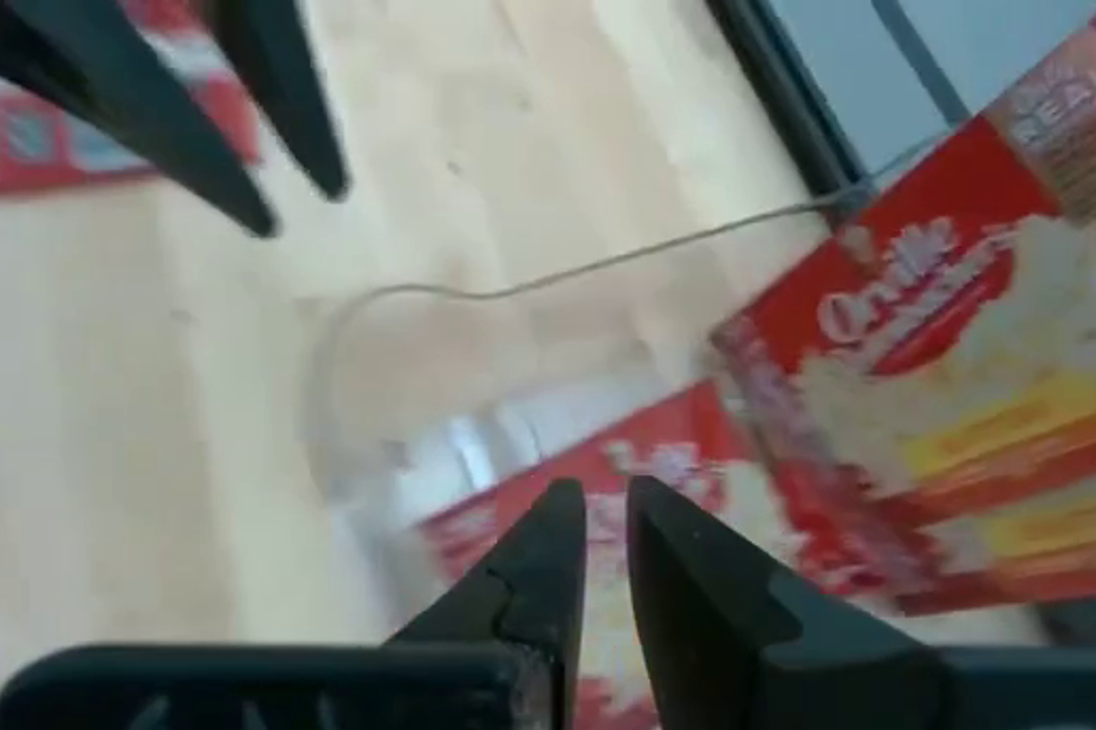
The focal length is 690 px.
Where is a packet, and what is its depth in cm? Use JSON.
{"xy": [967, 359], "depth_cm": 20.6}
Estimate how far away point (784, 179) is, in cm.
33.8
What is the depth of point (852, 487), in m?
0.248
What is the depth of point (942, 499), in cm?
22.4
